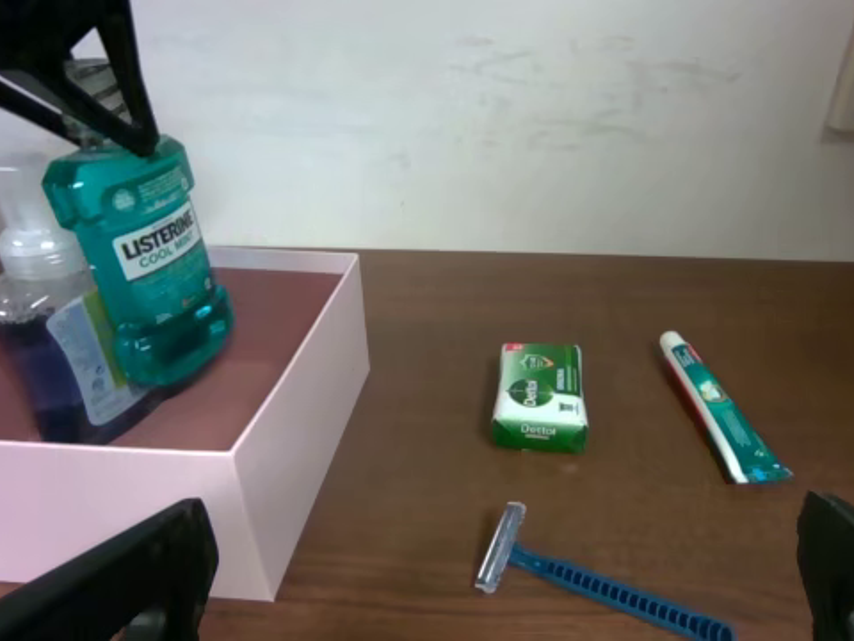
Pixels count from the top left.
width (the soap box located at column 538, row 412) ... 53mm
range to the soap box located at column 538, row 412 ... 347mm
the teal mouthwash bottle located at column 114, row 189 depth from viewpoint ... 279mm
